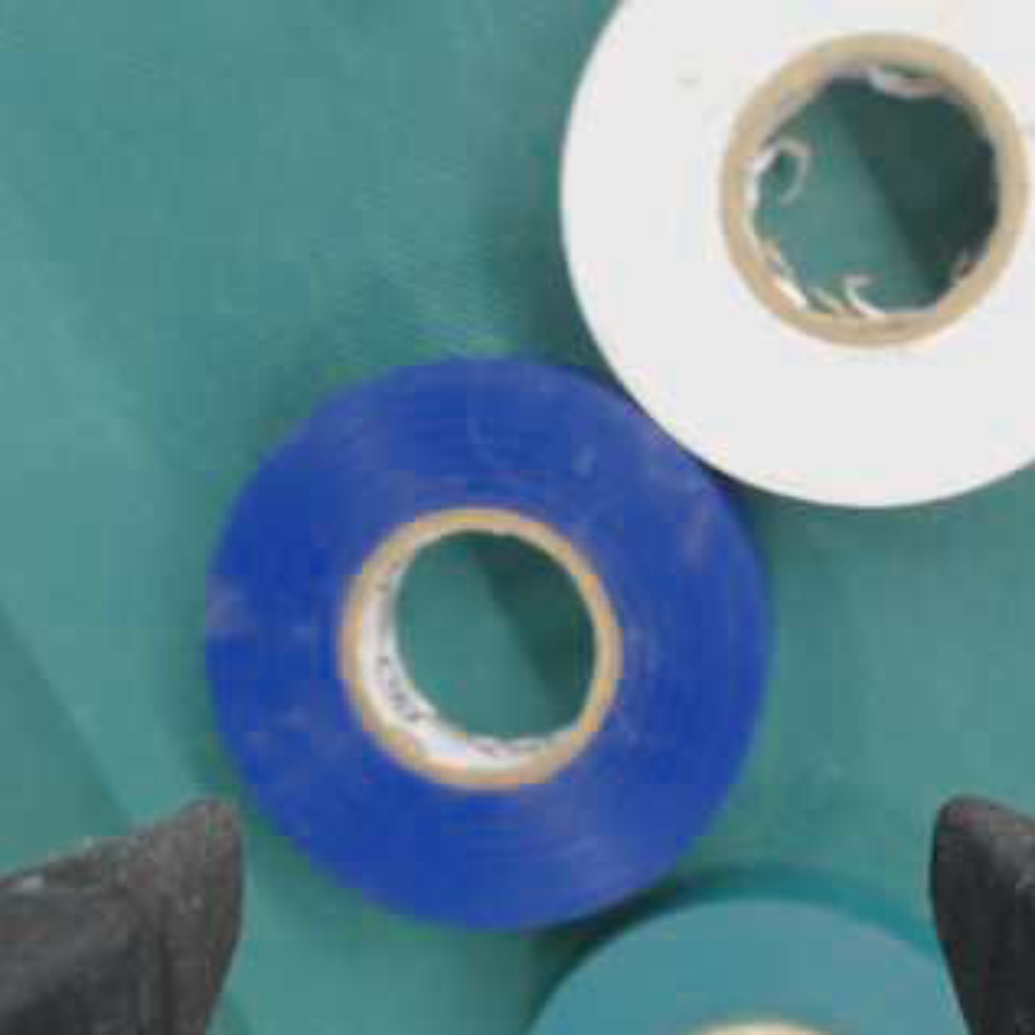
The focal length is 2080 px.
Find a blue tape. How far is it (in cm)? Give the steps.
Location: (524, 439)
Edges: (272, 460), (701, 828)
Span in pixels = √((701 − 272)² + (828 − 460)²) = 565 px
Real span ≈ 7.4 cm
Distance from the camera = focal length × real span / span in pixels = 2080 × 7.4 / 565 = 27.2 cm
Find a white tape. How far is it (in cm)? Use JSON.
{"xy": [837, 406], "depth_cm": 25.7}
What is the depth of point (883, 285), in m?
0.27
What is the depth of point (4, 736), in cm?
30.2
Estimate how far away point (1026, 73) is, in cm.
24.6
